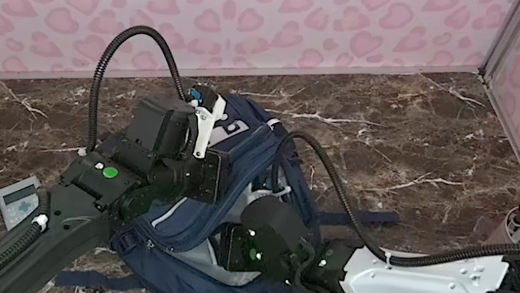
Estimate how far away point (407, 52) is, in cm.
123.2
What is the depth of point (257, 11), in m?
1.147
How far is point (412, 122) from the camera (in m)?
1.139
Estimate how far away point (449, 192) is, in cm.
103.0
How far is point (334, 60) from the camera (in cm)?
125.6
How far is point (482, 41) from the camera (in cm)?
120.4
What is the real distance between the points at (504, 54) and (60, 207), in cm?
106.8
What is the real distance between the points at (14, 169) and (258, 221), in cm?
59.1
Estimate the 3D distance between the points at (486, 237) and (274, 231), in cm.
51.0
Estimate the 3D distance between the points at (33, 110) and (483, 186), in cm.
92.0
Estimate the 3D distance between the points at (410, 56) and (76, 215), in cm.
96.8
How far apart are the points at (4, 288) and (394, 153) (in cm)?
84.0
